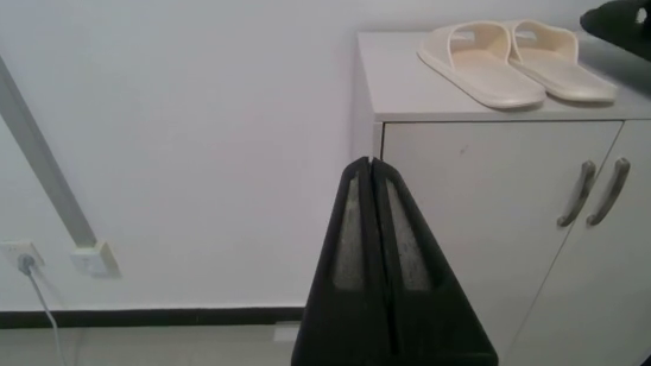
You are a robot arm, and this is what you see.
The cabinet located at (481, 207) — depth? Roughly 473 mm.
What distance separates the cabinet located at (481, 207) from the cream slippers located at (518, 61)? Roughly 187 mm.
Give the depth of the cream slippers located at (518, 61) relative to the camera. Roughly 468 mm.
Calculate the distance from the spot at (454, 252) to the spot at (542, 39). Roughly 302 mm.
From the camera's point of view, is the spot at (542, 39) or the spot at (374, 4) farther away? The spot at (374, 4).
